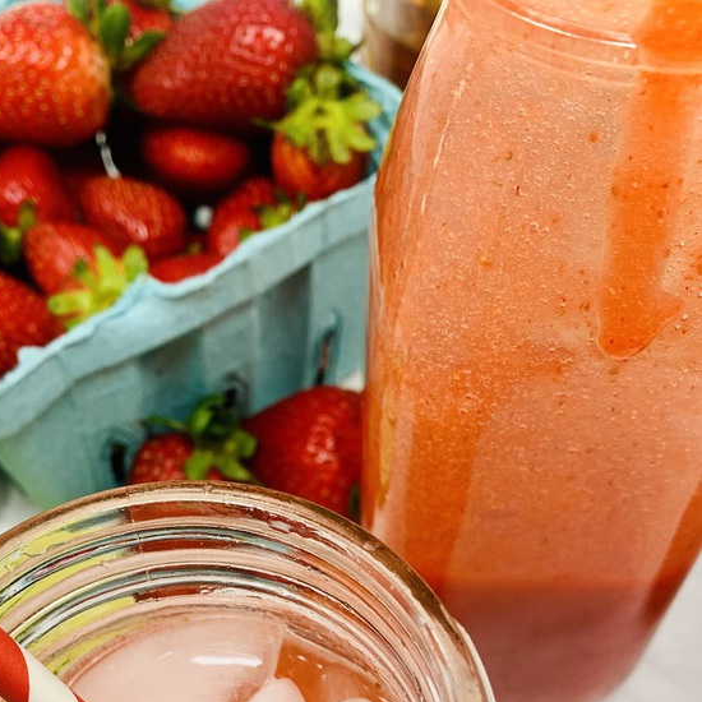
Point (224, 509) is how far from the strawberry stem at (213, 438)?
Around 11.1 centimeters.
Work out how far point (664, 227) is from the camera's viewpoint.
Around 22.3 centimeters.
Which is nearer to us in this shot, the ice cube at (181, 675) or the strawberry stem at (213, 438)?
The ice cube.
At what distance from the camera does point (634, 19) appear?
Around 21.4 centimeters.
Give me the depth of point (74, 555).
Around 23.7 centimeters.
